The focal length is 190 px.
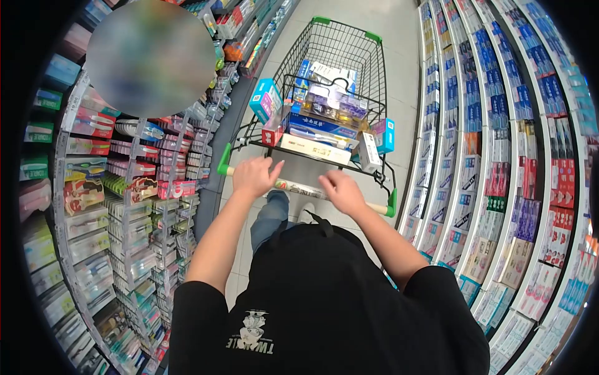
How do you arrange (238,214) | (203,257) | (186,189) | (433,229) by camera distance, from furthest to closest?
1. (433,229)
2. (186,189)
3. (238,214)
4. (203,257)

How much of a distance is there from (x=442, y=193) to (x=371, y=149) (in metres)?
0.91

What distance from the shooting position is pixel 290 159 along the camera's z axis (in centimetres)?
128.1

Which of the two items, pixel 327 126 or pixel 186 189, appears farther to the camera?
pixel 186 189

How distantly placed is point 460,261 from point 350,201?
2.961 ft

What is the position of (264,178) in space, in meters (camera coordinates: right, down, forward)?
(-0.120, -0.038, 0.455)

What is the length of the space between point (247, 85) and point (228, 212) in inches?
48.78

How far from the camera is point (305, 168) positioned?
1306 millimetres

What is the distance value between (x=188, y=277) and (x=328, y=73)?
1.06m

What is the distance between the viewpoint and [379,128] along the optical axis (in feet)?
2.00

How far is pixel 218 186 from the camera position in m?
1.25

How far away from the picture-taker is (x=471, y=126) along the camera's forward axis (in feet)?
2.90

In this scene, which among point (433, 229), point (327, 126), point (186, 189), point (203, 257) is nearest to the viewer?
point (203, 257)

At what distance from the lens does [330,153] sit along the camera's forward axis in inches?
23.78

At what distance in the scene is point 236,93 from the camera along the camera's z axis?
1.19 meters

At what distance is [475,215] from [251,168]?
1.10 meters

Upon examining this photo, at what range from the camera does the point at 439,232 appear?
3.475ft

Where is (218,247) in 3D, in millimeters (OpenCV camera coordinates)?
(-180, 100, 319)

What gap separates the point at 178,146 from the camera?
66.9 centimetres

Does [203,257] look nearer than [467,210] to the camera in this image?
Yes

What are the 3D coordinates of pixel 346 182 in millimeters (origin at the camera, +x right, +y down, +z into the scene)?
(81, -29, 463)

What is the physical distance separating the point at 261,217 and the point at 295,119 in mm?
445

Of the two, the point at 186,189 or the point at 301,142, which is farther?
the point at 186,189
